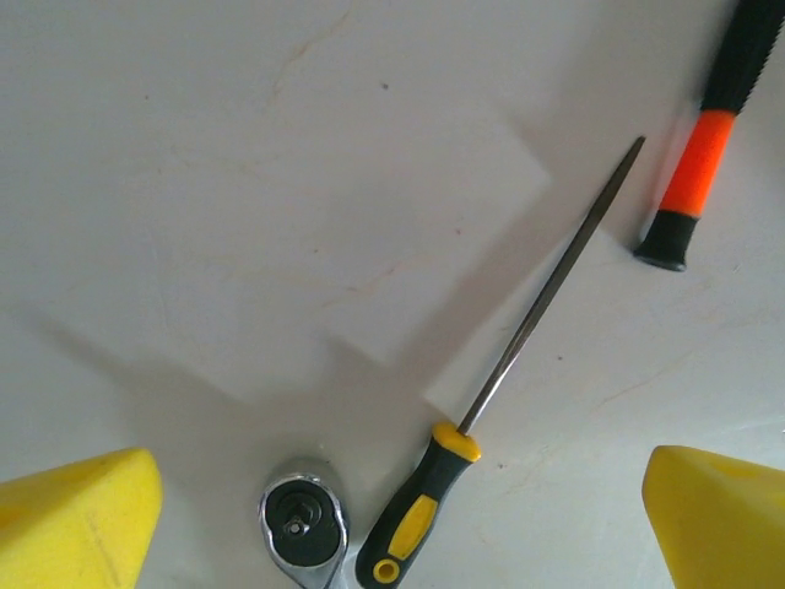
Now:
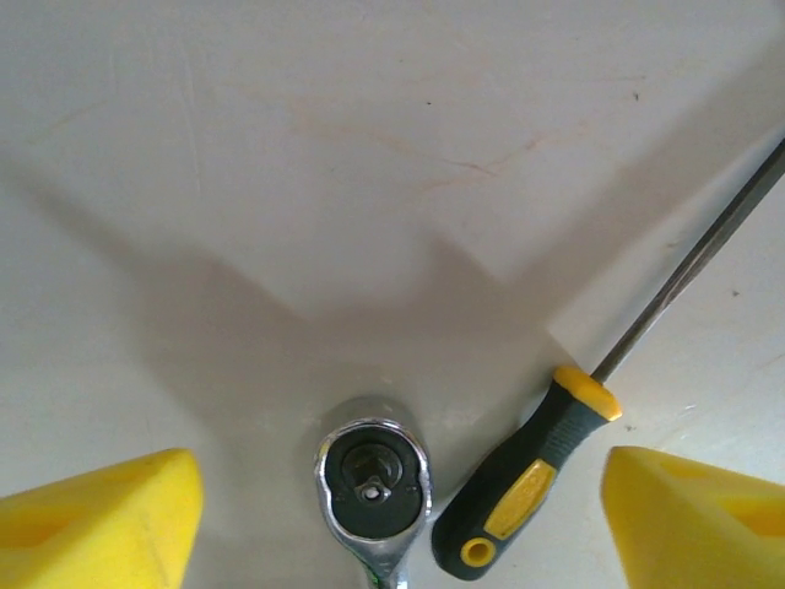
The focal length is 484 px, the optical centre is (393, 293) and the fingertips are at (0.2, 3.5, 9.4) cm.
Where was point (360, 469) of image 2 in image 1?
[289, 513]
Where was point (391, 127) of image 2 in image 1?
[292, 268]
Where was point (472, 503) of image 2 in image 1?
[380, 533]
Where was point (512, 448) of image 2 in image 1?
[406, 488]
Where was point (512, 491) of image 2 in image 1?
[405, 520]
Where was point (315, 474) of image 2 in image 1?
[260, 519]
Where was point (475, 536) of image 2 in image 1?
[382, 558]
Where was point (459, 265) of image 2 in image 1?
[351, 357]
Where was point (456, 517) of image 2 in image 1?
[370, 546]
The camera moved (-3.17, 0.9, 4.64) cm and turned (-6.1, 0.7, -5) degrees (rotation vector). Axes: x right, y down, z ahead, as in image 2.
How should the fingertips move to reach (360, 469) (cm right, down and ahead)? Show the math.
Same point in image 1: (289, 513)
Lens distortion: small
Without the rotation = (289, 513) rotated by (6.1, -0.7, 5) degrees = (271, 444)
Disparity in x = 271 - 360 = -89 px
Pixels from centre = 271 - 393 = -122 px
Depth = (focal length · move right - pixels from centre · move ahead) / disparity = (484 · (-3.17) - (-122) · 4.64) / (-89) = (-1534.28 - (-566.08)) / (-89) = -968.2 / (-89) = 10.9 cm
Right of the camera = (x - centre x) · depth / focal length = (360 - 393) · 10.9 / 484 = -0.7 cm
Down from the camera = (y - centre y) · depth / focal length = (469 - 293) · 10.9 / 484 = 4.0 cm
From the fingertips = (right, down, depth) - fingertips = (-0.7, 4.0, 10.9) - (0.2, 3.5, 9.4) = (-0.9, 0.5, 1.5) cm
If I closed now, would that point be between the fingertips? maybe
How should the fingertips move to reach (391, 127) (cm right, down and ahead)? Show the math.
Same point in image 1: (292, 268)
Lens distortion: small
Without the rotation = (292, 268) rotated by (6.1, -0.7, 5) degrees = (289, 207)
Disparity in x = 289 - 391 = -102 px
Pixels from centre = 289 - 393 = -104 px
Depth = (focal length · move right - pixels from centre · move ahead) / disparity = (484 · (-3.17) - (-104) · 4.64) / (-102) = (-1534.28 - (-482.56)) / (-102) = -1051.72 / (-102) = 10.3 cm
Right of the camera = (x - centre x) · depth / focal length = (391 - 393) · 10.3 / 484 = 0.0 cm
Down from the camera = (y - centre y) · depth / focal length = (127 - 293) · 10.3 / 484 = -3.5 cm
From the fingertips = (right, down, depth) - fingertips = (0.0, -3.5, 10.3) - (0.2, 3.5, 9.4) = (-0.2, -7.0, 0.9) cm
If I closed now, would that point be between the fingertips? no
